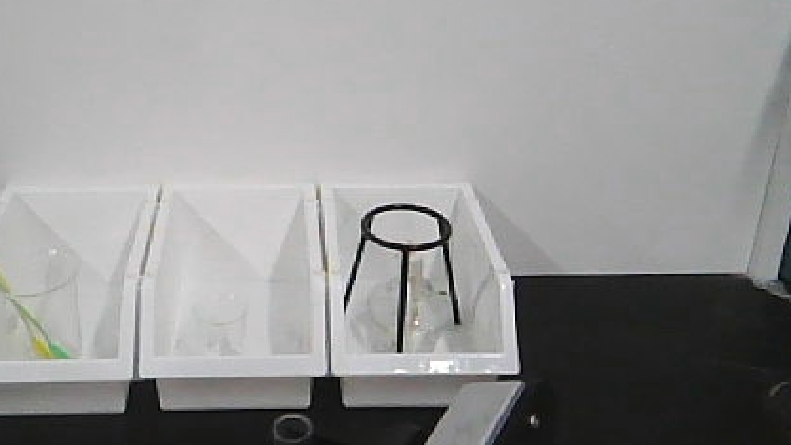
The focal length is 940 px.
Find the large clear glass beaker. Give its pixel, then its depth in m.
(40, 284), 0.957 m
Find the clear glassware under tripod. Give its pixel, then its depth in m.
(371, 316), 0.920 m
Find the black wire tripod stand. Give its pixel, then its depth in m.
(407, 229), 0.957 m
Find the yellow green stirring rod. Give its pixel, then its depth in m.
(46, 345), 0.862 m
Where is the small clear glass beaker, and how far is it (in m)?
(225, 314), 0.917 m
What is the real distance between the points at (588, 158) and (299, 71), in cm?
30.8
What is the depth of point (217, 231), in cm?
95.9
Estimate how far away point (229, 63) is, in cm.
90.0
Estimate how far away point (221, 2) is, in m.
0.876
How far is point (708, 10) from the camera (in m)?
0.893
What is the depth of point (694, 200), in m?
0.981
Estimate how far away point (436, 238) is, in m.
0.957
